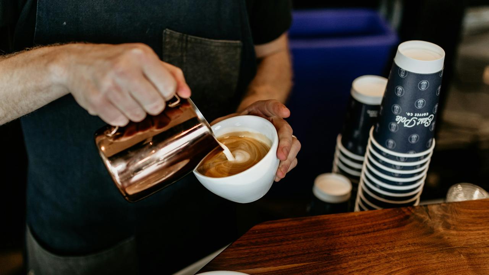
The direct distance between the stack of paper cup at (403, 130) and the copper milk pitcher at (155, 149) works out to 29.5 centimeters.
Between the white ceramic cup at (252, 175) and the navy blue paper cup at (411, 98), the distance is 20.5 centimeters.
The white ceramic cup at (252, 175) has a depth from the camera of 64.1 centimeters.
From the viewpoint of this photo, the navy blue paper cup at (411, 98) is 67.7 centimeters away.
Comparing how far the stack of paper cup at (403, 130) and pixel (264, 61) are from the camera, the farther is pixel (264, 61).
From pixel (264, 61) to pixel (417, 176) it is 35.3 centimeters.
